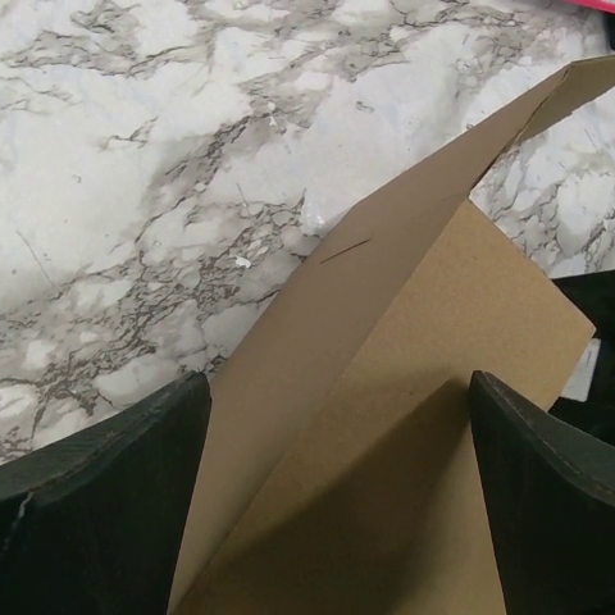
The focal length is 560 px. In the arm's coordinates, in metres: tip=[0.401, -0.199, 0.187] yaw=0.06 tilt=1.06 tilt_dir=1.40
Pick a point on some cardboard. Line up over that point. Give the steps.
Cardboard: pixel (337, 524)
Going straight down, the gripper lands at: (337, 384)
Gap right in the image ≈ -0.002 m
Gap up in the image ≈ -0.035 m
Image right, in the arm's axes = (cos(yaw), sin(yaw)) = (cos(0.06), sin(0.06)) = (0.998, 0.060)
Image up, in the arm's axes = (-sin(yaw), cos(yaw)) = (-0.060, 0.998)
Move = gap right × image right + gap up × image up = -0.002 × (0.998, 0.060) + (-0.035) × (-0.060, 0.998) = (0.000, -0.035) m
Goal = tip + move = (0.401, -0.199) + (0.000, -0.035) = (0.401, -0.234) m
Distance to move = √(0.000² + (-0.035)²) = 0.035 m
Lined up before moving (within 0.02 m)? 0.035 ≥ 0.02, so no
